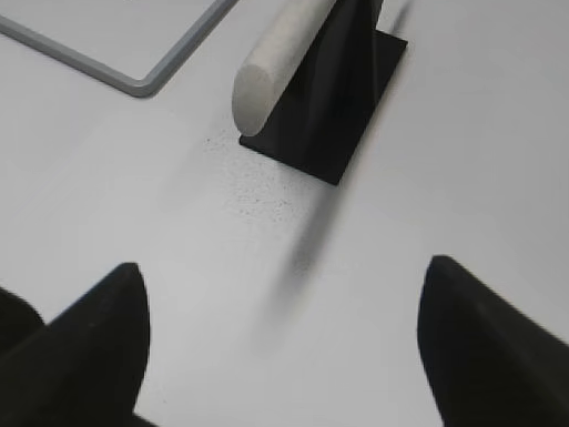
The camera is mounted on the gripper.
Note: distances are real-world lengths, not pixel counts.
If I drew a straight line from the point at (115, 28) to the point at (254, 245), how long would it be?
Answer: 216 mm
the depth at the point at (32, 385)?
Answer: 76 mm
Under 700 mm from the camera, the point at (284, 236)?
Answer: yes
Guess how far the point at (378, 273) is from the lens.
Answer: 352 mm
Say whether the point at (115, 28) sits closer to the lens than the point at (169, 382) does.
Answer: no
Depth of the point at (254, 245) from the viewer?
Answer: 355 mm
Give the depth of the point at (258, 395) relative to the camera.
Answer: 313 mm
